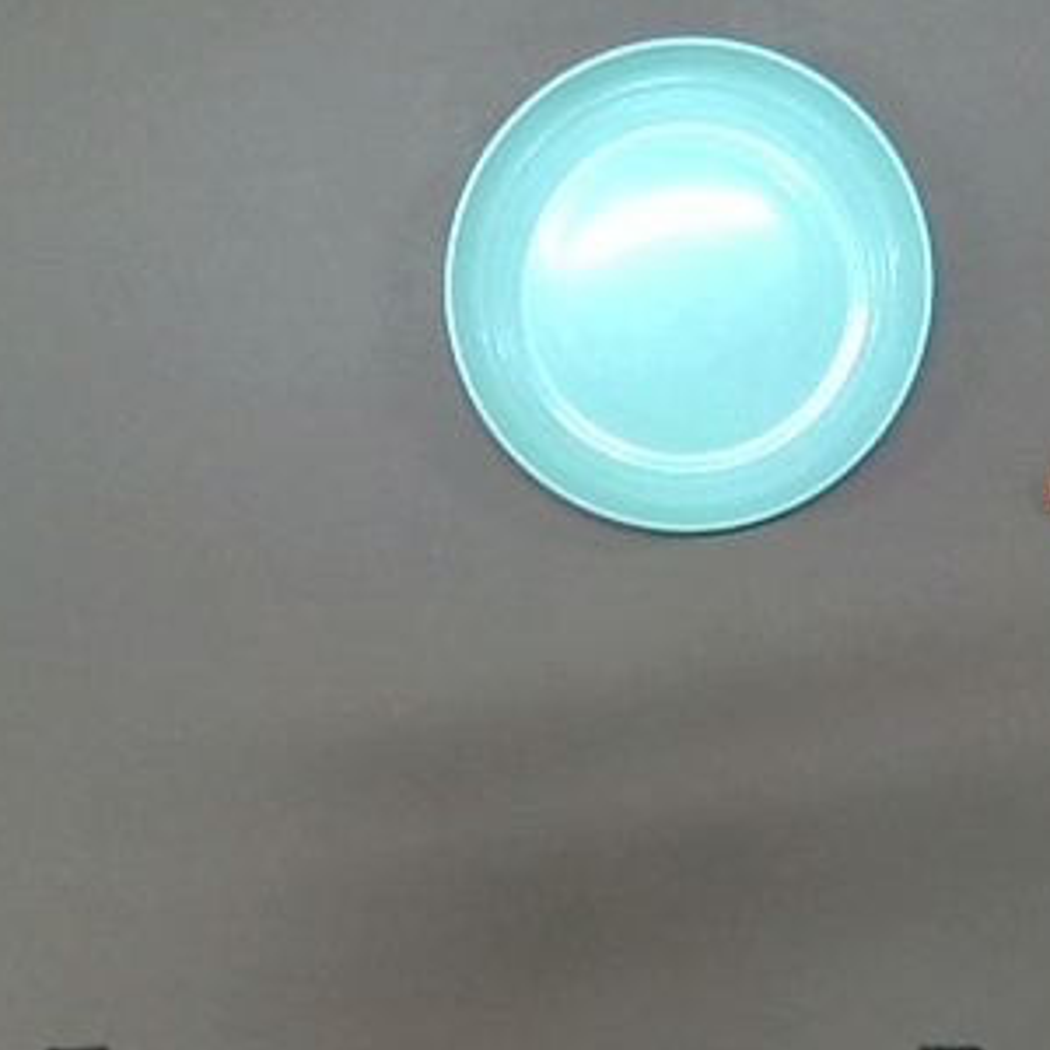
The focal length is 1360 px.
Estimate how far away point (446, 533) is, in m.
0.590
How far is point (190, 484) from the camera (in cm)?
59.0
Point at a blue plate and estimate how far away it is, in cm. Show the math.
Pixel: (691, 236)
Opposite edges: (517, 112), (861, 456)
Size in the image = sqrt((861 - 517)**2 + (456 - 112)**2) = 486 px
Actual size ~ 19.8 cm
Distance = focal length * actual size / size in the image = 1360 * 19.8 / 486 = 55.4 cm
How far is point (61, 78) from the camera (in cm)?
56.9
